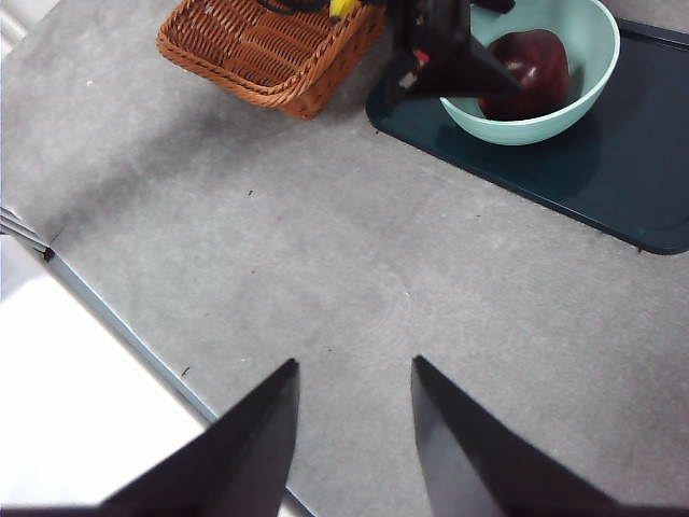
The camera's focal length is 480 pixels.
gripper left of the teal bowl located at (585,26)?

Yes.

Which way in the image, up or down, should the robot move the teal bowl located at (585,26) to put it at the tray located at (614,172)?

Down.

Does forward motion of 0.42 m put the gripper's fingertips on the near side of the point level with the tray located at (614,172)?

No.

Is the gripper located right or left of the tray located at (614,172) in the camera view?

Left.

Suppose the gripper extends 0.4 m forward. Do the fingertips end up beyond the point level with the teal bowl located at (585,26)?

Yes.

